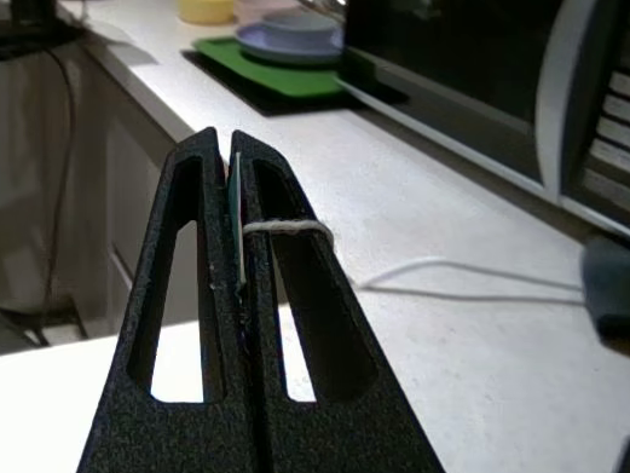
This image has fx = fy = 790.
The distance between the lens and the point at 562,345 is 61.3 centimetres.
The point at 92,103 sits 139.2 centimetres from the camera.
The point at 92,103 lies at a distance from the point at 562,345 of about 102.2 centimetres.
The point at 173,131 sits 98.7 centimetres from the camera.
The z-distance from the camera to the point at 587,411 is 55.0 centimetres.
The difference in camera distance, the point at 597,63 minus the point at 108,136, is -64.4 centimetres.
